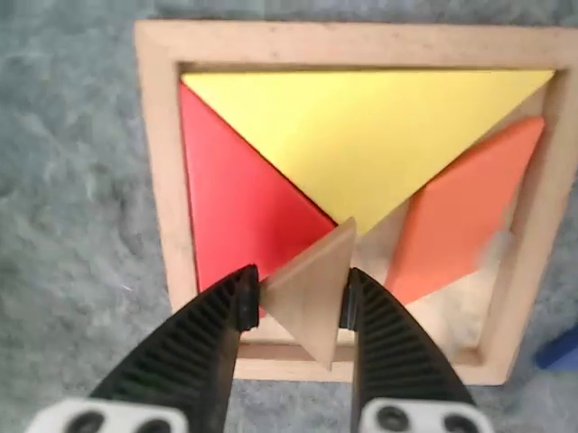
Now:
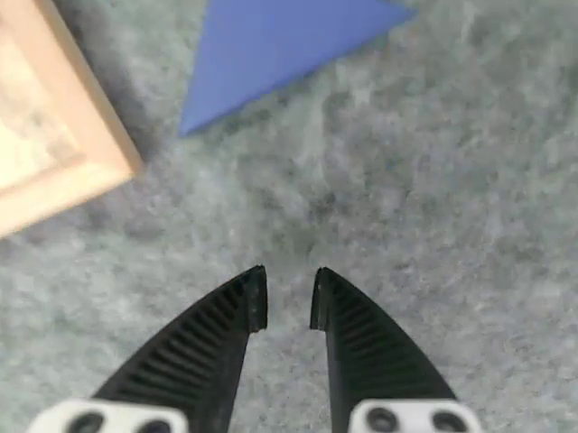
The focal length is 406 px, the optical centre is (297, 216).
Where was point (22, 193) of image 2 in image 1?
hidden
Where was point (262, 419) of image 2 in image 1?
out of view
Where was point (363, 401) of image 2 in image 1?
on the gripper
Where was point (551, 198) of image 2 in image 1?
out of view
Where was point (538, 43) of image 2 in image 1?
out of view
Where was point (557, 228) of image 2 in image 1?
out of view
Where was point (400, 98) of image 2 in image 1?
out of view
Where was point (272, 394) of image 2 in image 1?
out of view
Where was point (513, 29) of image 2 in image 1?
out of view
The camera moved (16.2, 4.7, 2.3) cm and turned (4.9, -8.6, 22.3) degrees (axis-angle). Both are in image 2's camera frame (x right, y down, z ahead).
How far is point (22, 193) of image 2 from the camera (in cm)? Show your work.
In image 1: hidden, so can't triangulate
Depth ≈ 11.3 cm
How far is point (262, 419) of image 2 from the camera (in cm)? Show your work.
In image 1: out of view, so can't triangulate
Depth ≈ 15.3 cm
